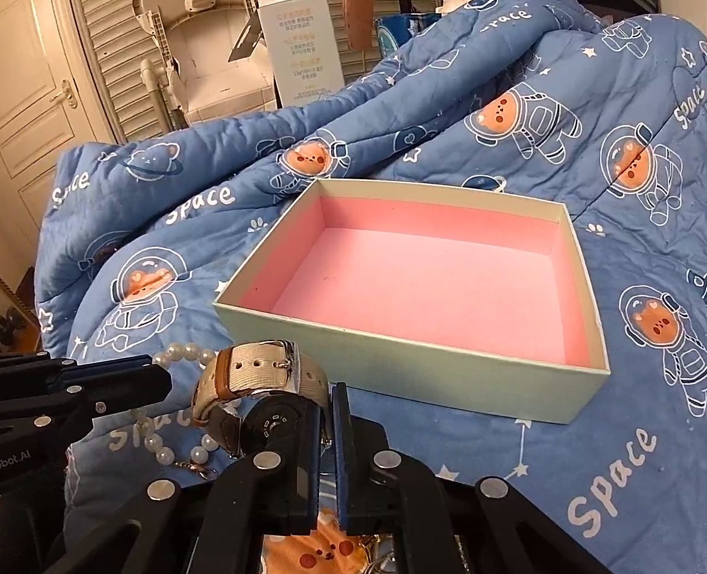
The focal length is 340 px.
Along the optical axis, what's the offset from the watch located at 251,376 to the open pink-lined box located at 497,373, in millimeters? 40
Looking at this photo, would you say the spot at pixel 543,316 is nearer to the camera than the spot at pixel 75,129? yes
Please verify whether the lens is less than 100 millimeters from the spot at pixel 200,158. no
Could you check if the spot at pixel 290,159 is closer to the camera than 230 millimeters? no
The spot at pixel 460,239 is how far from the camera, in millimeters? 264
